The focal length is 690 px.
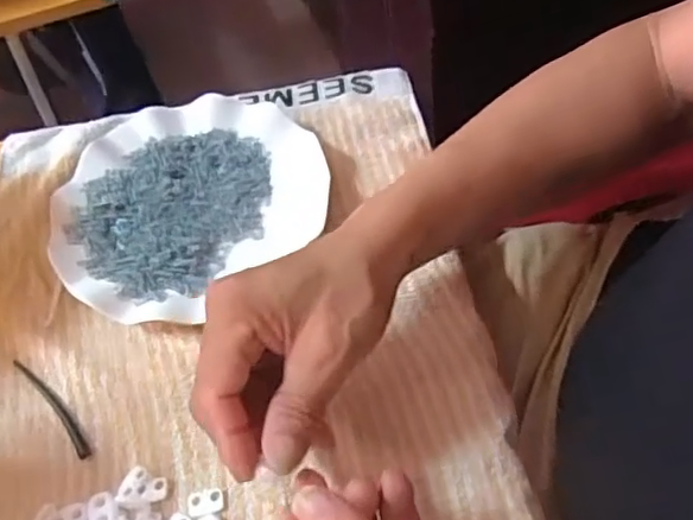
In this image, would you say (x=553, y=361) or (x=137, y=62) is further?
(x=137, y=62)

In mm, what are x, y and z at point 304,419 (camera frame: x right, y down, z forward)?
(-18, 70, 304)

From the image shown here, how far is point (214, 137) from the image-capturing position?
1.638 ft

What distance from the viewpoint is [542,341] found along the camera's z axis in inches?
17.39

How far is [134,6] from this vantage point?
145.9cm

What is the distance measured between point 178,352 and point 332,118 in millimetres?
204

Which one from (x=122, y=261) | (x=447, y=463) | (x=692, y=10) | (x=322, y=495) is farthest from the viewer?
(x=122, y=261)

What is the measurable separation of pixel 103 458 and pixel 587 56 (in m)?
0.36

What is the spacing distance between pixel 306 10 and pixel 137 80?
0.44 meters

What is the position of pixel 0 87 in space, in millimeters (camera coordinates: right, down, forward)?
(-713, -356, 1431)

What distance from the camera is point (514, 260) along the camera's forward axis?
19.38 inches

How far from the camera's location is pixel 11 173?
53.2 centimetres

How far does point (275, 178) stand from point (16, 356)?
0.20 m

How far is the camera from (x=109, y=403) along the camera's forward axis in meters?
0.40

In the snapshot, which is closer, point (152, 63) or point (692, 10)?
point (692, 10)

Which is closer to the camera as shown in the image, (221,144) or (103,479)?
(103,479)

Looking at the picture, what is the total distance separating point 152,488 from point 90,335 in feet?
0.37

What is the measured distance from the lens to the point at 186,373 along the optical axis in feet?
1.34

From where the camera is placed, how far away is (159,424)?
1.288 ft

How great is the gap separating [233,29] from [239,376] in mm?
1470

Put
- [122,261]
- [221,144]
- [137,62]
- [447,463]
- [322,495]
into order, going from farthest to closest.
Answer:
1. [137,62]
2. [221,144]
3. [122,261]
4. [447,463]
5. [322,495]

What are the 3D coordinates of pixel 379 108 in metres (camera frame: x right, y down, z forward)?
(0.024, -0.111, 0.512)

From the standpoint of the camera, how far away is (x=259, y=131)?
502 millimetres
